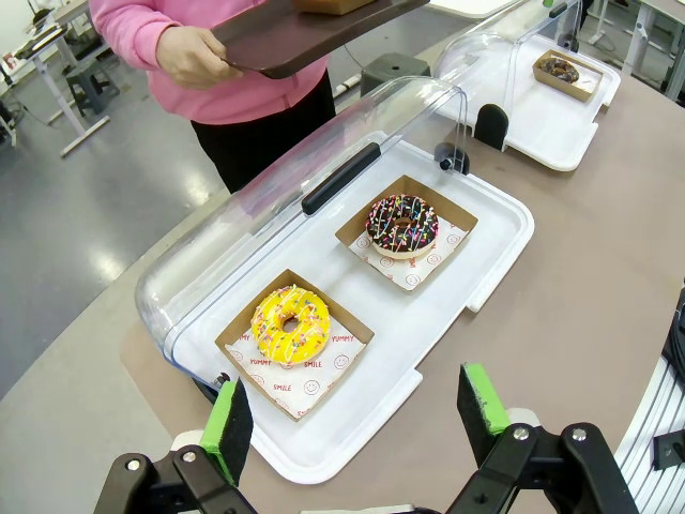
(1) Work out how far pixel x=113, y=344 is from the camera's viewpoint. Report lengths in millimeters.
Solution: 1448
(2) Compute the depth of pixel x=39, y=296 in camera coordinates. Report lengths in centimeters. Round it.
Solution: 167
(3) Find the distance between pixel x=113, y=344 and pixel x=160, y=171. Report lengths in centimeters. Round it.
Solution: 106
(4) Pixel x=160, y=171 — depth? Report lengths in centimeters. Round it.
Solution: 204
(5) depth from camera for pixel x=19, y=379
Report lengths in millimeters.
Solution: 1402
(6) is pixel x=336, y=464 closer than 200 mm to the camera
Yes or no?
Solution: no
